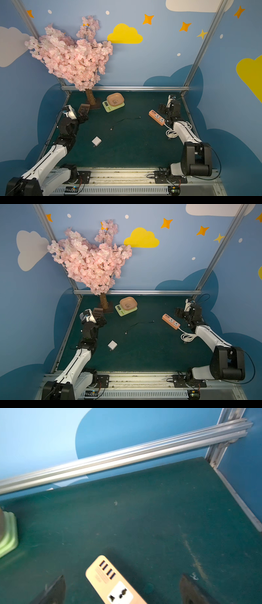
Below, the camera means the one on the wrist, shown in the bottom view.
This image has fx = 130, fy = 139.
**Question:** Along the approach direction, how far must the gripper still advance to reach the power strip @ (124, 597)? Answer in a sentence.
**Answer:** The along-axis distance from the fingertips to the power strip @ (124, 597) works out to 0.068 m.

